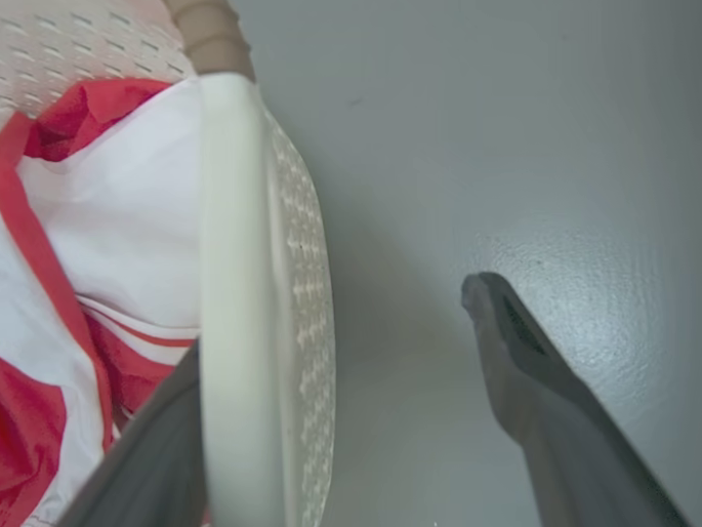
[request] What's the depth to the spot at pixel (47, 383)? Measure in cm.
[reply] 18.2
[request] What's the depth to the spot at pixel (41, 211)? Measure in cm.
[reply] 17.3
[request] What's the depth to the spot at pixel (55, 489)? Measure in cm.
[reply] 18.6
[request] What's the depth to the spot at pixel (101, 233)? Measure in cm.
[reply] 17.5
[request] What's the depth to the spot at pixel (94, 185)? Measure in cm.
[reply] 17.8
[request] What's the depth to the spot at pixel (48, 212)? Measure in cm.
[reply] 17.3
